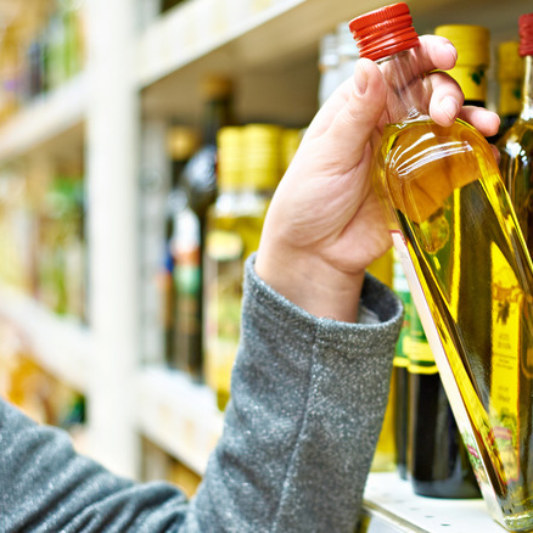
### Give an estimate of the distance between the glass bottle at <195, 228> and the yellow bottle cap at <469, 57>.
About 56cm apart.

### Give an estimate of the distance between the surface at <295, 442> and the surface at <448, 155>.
About 23cm apart.

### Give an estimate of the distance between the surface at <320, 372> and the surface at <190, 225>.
About 51cm apart.

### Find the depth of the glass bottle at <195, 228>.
126cm.

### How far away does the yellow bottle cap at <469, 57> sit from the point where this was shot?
I'd say 76cm.

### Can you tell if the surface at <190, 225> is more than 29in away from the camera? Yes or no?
yes

